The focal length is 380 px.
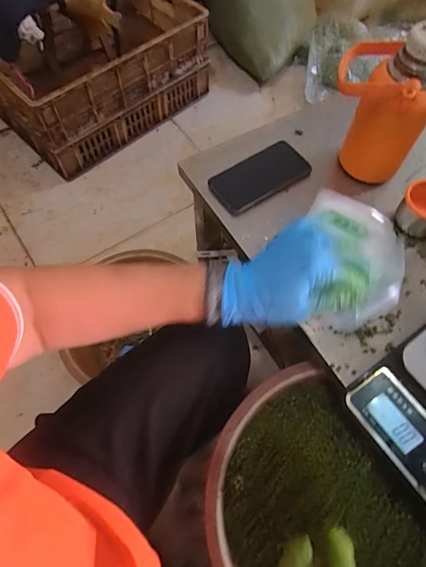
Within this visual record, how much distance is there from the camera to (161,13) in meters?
1.333

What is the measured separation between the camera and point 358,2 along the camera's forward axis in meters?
1.587

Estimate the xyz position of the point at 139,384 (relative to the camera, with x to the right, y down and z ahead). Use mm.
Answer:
(-88, 123, 459)

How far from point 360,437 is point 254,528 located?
179mm

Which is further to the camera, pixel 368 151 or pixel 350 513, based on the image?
pixel 368 151

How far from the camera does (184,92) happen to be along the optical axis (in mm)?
1337

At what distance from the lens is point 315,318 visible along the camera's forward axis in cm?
47.7

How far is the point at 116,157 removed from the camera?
1262 millimetres

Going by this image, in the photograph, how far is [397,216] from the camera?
0.557m

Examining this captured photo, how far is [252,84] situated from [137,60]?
1.603ft

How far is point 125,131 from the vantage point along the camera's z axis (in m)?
1.237

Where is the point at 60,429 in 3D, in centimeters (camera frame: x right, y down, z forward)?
(-18.8, 18.1, 46.9)

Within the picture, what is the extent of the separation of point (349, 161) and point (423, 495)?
0.448m

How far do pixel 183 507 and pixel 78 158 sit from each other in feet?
3.418

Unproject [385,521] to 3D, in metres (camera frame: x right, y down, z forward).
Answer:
(0.226, 0.311, 0.481)

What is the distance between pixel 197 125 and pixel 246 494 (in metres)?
1.262

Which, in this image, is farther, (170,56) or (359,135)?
(170,56)

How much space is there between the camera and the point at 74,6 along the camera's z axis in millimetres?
978

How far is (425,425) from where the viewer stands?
395mm

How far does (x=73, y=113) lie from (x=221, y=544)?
1.096 meters

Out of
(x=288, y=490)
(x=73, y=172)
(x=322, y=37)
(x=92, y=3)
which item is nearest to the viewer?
(x=288, y=490)

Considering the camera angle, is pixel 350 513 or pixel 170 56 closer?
pixel 350 513

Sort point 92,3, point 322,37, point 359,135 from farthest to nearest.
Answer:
point 322,37, point 92,3, point 359,135
